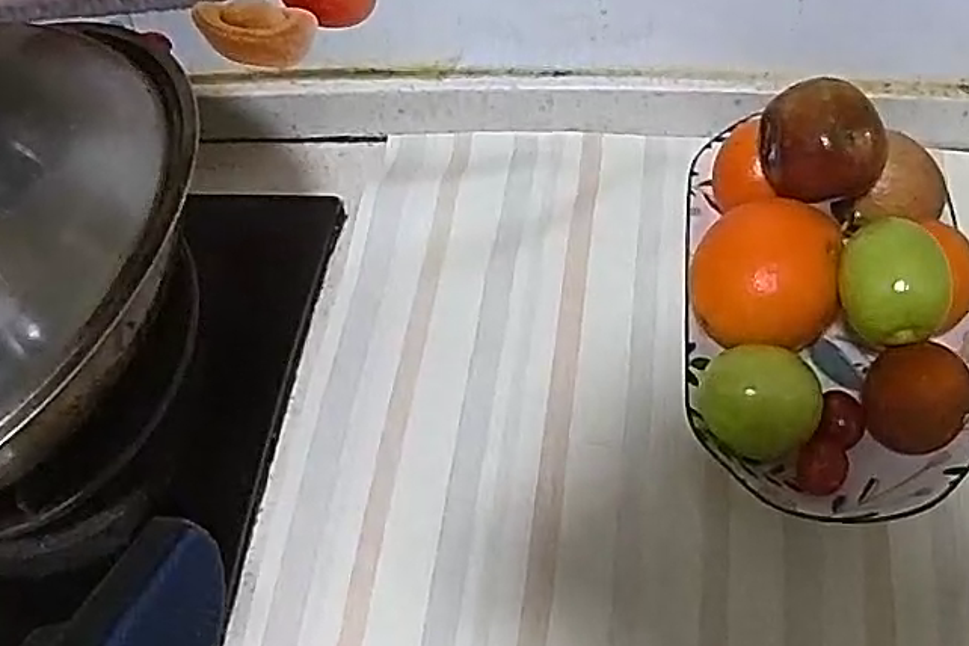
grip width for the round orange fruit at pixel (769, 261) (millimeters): 72
